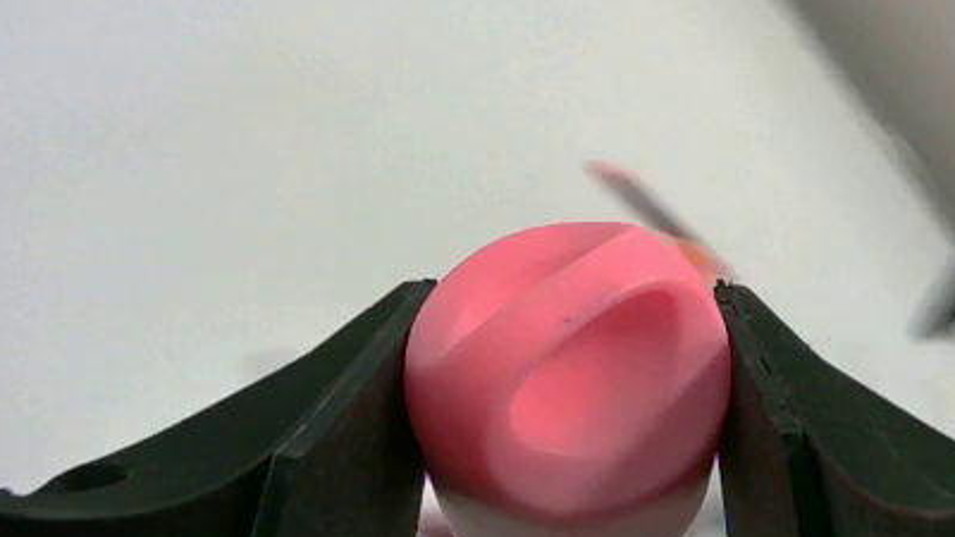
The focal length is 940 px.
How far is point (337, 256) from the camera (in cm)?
51.8
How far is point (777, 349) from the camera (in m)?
0.112
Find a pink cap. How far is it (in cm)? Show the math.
Position in the image: (567, 354)
Endpoints: (409, 404), (726, 404)
Size in the image = 726 - 409 = 317 px
Actual size ~ 4.0 cm
Distance from the camera = focal length * actual size / size in the image = 940 * 4.0 / 317 = 11.9 cm
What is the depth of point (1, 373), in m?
0.408
